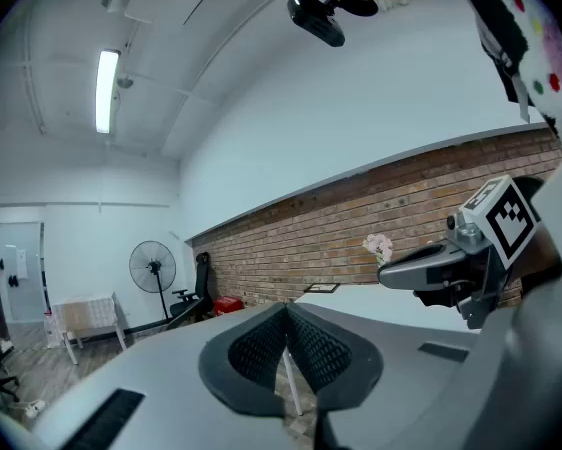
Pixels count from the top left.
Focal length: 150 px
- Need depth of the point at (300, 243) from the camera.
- Looks like 1.14 metres.
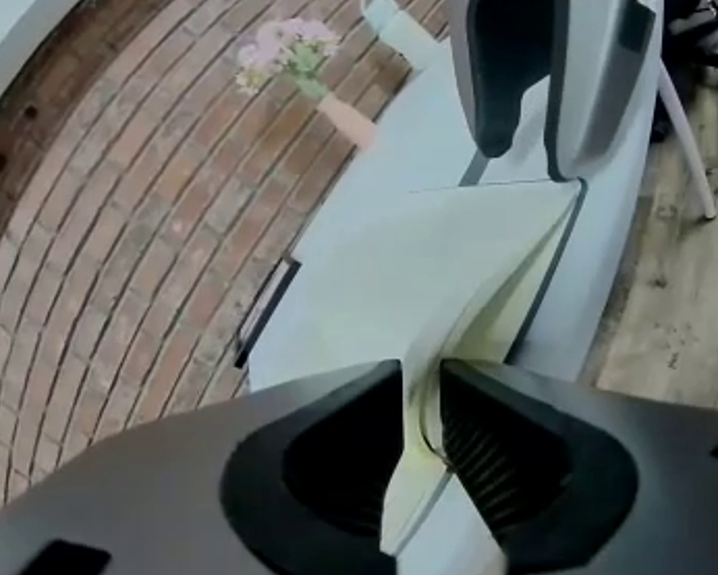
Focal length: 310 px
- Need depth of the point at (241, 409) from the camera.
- Looks like 0.08 metres.
